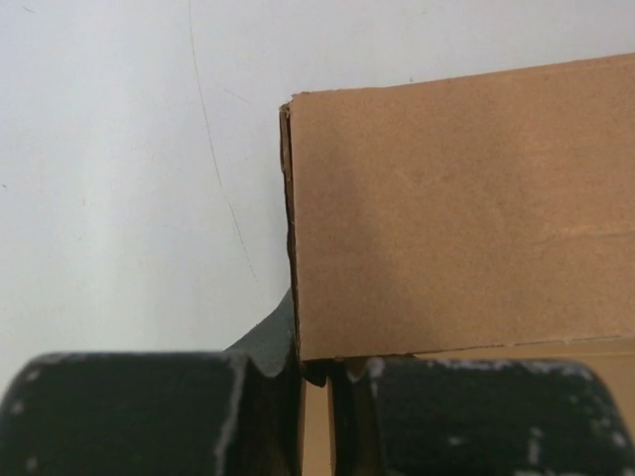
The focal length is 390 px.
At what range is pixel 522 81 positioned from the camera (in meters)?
0.091

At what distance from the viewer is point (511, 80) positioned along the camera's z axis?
0.300ft

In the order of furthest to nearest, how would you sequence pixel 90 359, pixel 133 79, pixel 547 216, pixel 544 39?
1. pixel 133 79
2. pixel 544 39
3. pixel 547 216
4. pixel 90 359

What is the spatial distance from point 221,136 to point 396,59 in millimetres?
142

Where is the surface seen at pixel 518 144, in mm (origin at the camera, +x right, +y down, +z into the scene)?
(44, -20, 85)

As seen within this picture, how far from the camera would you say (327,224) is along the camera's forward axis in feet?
0.267

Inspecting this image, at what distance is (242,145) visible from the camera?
28.7 cm

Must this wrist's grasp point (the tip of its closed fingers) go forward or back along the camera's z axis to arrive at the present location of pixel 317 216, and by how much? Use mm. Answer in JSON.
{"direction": "back", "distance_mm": 67}

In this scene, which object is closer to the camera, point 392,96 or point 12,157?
point 392,96

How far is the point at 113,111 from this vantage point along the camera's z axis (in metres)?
0.307

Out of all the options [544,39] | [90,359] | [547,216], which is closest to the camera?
[90,359]

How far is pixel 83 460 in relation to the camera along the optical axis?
0.094 feet

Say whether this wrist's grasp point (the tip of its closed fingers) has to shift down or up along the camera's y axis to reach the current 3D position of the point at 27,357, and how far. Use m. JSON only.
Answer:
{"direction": "down", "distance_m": 0.072}

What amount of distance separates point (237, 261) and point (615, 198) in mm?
224

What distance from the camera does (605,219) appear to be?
8.1 centimetres

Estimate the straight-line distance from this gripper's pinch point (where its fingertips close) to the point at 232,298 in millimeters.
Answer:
131

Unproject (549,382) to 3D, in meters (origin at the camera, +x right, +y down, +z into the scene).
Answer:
(0.020, 0.013, 0.032)

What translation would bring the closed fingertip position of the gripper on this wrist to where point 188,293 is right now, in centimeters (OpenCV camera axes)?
(-9.0, 2.3, 11.9)

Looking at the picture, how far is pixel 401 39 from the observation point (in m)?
0.287

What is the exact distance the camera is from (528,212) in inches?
3.21

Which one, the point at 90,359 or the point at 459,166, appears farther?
the point at 459,166

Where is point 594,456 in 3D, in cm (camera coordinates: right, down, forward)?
(2.1, 1.7, 2.9)

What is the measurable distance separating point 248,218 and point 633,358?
0.252m

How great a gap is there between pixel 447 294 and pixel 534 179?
3.3cm

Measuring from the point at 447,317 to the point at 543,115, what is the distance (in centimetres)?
5.2

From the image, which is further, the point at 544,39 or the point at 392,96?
the point at 544,39

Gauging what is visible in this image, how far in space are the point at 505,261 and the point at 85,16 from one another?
0.397 meters
